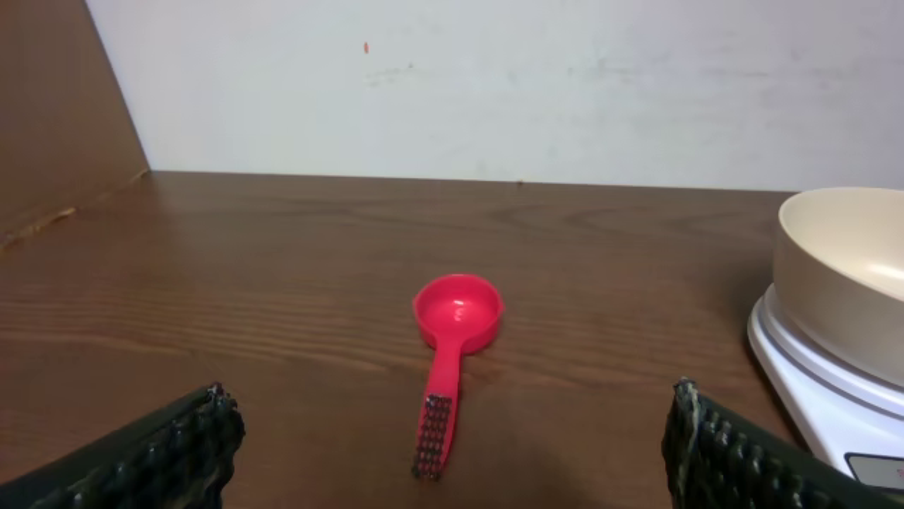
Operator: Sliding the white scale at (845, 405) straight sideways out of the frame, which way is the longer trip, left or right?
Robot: left
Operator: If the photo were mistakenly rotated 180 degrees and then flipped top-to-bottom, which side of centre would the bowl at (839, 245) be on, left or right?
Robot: left
